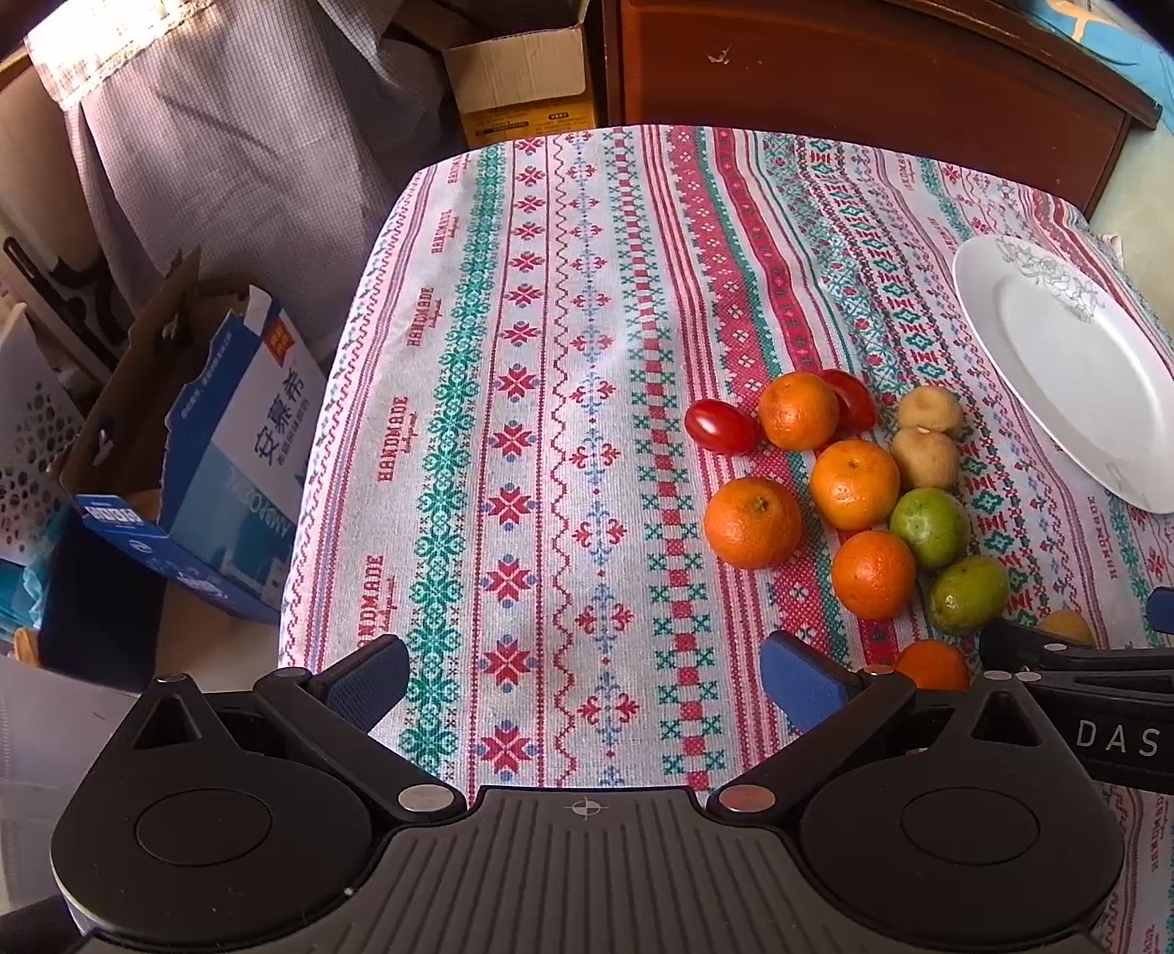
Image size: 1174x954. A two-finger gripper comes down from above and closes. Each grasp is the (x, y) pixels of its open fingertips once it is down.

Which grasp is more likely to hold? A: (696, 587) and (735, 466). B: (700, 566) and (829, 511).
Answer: A

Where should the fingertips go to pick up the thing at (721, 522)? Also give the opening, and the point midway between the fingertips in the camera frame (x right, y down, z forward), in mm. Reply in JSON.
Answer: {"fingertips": [[735, 626], [749, 451]], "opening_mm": 66, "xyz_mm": [53, 9, 182]}

